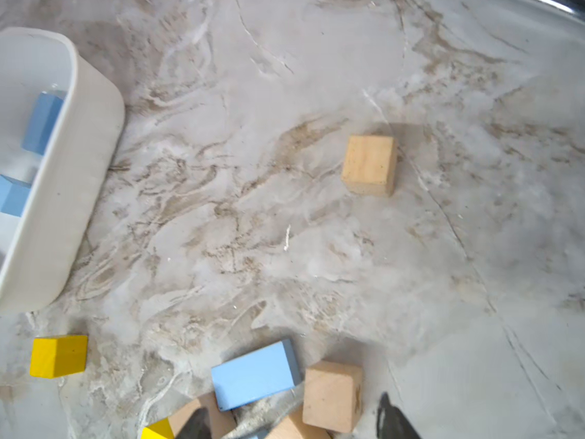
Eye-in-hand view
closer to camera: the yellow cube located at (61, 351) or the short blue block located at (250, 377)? short blue block
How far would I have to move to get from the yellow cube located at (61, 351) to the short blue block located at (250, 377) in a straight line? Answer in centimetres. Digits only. 17.6
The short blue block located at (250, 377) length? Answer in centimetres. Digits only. 6.4
